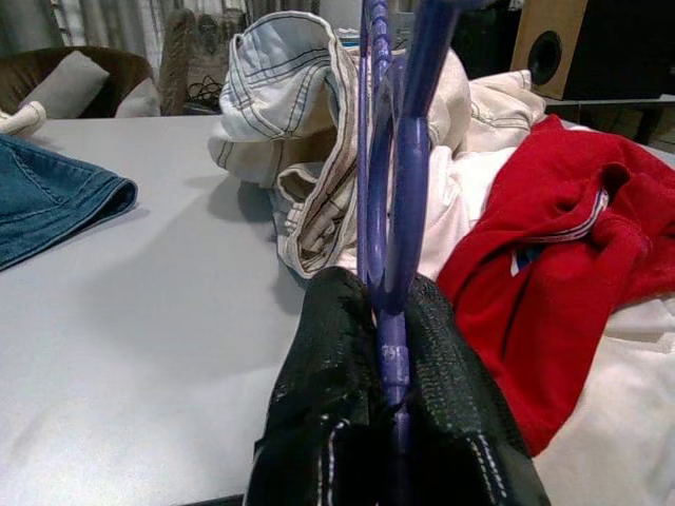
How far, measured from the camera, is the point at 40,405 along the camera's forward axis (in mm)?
198

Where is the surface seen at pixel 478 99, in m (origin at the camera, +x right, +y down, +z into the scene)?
(0.132, -0.142, 0.396)

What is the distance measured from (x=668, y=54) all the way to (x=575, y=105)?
215mm

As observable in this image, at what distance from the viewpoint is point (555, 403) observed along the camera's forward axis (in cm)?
15.6

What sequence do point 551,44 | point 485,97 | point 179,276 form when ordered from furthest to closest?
point 551,44 > point 485,97 > point 179,276

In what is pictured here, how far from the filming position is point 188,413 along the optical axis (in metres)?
0.196

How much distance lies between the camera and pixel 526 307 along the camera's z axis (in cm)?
19.7

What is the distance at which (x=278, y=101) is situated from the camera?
275mm

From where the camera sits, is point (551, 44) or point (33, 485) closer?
point (33, 485)

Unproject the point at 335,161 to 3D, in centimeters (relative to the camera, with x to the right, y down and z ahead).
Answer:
(-0.1, -4.7, 22.4)

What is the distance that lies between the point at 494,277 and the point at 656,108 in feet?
3.336

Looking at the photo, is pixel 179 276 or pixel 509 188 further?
pixel 179 276

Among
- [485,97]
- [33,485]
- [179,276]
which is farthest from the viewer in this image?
[485,97]

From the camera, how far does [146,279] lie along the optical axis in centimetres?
29.0

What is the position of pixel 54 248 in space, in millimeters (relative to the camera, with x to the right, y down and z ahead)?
(-218, -2, 326)

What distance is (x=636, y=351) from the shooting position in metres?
0.199

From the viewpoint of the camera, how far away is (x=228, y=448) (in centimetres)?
18.1

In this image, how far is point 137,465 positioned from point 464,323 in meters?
0.152

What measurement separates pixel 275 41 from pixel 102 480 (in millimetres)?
253

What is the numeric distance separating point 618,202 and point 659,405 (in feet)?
0.351

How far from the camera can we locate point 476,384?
0.062 m

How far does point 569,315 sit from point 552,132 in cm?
20.2
